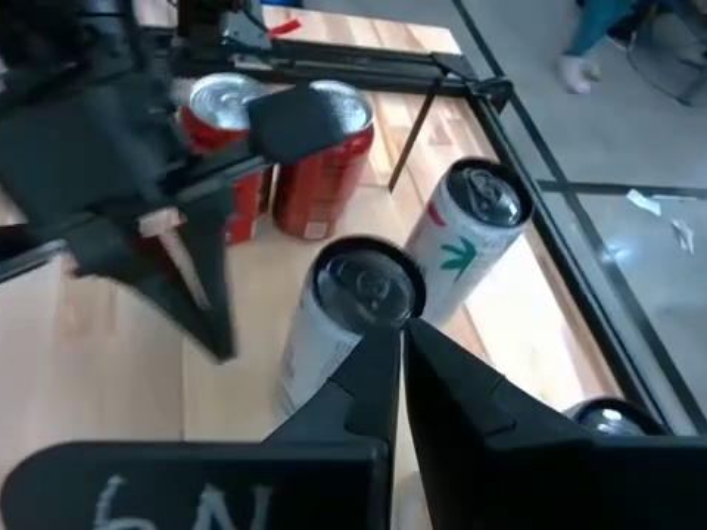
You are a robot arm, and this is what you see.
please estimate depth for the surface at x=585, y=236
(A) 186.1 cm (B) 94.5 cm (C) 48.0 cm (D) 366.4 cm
A

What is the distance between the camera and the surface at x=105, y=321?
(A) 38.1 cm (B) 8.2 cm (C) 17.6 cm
A

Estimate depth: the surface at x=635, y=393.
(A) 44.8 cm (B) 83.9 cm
A

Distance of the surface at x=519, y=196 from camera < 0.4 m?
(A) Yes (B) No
A

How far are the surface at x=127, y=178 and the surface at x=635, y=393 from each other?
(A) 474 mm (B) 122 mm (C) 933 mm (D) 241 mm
A

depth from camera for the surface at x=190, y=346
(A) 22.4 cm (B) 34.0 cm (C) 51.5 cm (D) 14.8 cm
B

